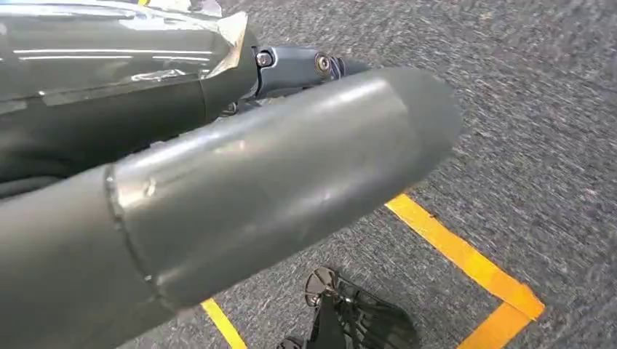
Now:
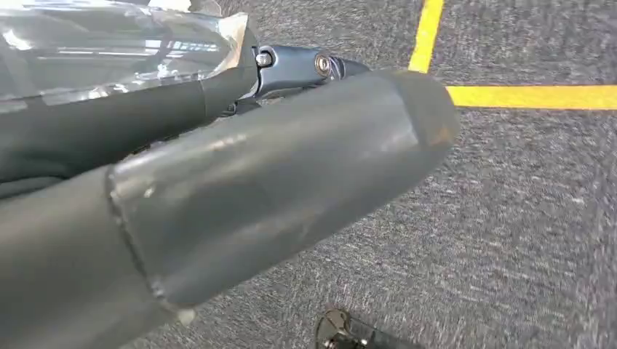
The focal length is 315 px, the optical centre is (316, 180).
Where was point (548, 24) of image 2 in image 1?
out of view
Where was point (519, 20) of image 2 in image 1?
out of view
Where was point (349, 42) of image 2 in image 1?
out of view
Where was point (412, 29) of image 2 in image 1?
out of view
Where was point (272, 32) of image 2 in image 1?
out of view
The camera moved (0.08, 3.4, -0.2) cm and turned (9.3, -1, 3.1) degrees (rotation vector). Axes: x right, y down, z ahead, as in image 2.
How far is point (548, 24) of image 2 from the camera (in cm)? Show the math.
Same point in image 1: out of view, so can't triangulate
Depth ~ 61.1 cm
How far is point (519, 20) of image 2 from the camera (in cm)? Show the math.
Same point in image 1: out of view, so can't triangulate
Depth ~ 63.7 cm
